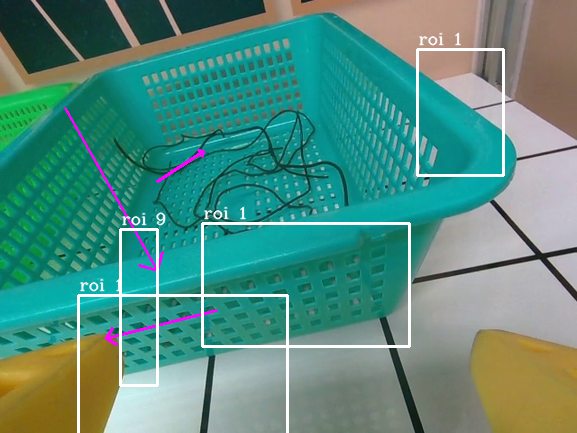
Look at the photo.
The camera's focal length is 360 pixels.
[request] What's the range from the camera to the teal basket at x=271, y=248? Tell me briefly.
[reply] The depth of the teal basket at x=271, y=248 is 10.7 centimeters.
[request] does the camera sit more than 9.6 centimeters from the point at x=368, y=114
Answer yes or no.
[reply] Yes.
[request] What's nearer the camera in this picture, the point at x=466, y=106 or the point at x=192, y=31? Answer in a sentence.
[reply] Between the point at x=466, y=106 and the point at x=192, y=31, the one more in the foreground is the point at x=466, y=106.
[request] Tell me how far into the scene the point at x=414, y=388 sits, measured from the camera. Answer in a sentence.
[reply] The range from the camera to the point at x=414, y=388 is 16.7 centimeters.
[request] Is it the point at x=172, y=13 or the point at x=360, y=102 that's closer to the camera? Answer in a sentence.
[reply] Comparing the point at x=172, y=13 with the point at x=360, y=102, the nearer to the camera is the point at x=360, y=102.
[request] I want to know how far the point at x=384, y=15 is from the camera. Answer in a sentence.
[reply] Looking through the camera, the point at x=384, y=15 is about 42.7 centimeters away.
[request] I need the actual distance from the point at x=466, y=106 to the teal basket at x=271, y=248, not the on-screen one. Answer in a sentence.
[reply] Between the point at x=466, y=106 and the teal basket at x=271, y=248, the distance is 10.4 centimeters.
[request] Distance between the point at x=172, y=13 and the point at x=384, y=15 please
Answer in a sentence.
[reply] From the point at x=172, y=13 to the point at x=384, y=15 it is 25.2 centimeters.
